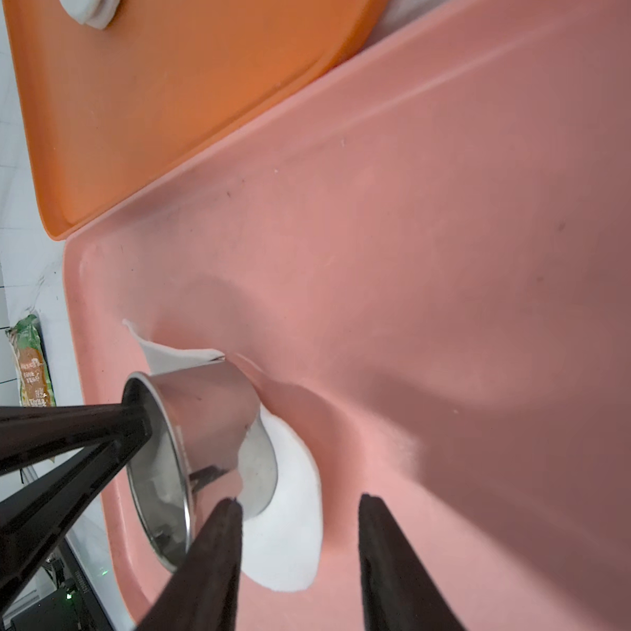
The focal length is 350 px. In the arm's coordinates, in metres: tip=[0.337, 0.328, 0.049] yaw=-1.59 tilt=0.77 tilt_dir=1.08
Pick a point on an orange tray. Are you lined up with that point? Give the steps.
Orange tray: at (132, 93)
Going straight down, the gripper lands at: (364, 467)
Gap right in the picture ≈ -0.138 m
Gap up in the picture ≈ 0.143 m
Picture right, in the arm's axes = (cos(yaw), sin(yaw)) = (cos(-1.59), sin(-1.59)) = (-0.019, -1.000)
Picture up, in the arm's axes = (-sin(yaw), cos(yaw)) = (1.000, -0.019)
Move = gap right × picture right + gap up × picture up = -0.138 × (-0.019, -1.000) + 0.143 × (1.000, -0.019) = (0.146, 0.135) m
Goal = tip + move = (0.337, 0.328) + (0.146, 0.135) = (0.483, 0.463) m
Distance to move = √(0.146² + 0.135²) = 0.199 m
Lined up (within 0.02 m)? 0.199 ≥ 0.02, so no
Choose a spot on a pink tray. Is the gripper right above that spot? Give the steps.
Pink tray: at (494, 255)
Going straight down, the gripper lands at: (364, 467)
Gap right in the picture ≈ 0.036 m
Gap up in the picture ≈ 0.066 m
Picture right, in the arm's axes = (cos(yaw), sin(yaw)) = (cos(-1.59), sin(-1.59)) = (-0.019, -1.000)
Picture up, in the arm's axes = (-sin(yaw), cos(yaw)) = (1.000, -0.019)
Move = gap right × picture right + gap up × picture up = 0.036 × (-0.019, -1.000) + 0.066 × (1.000, -0.019) = (0.065, -0.037) m
Goal = tip + move = (0.337, 0.328) + (0.065, -0.037) = (0.402, 0.291) m
Distance to move = √(0.065² + (-0.037)²) = 0.075 m
Lined up (within 0.02 m)? 0.075 ≥ 0.02, so no
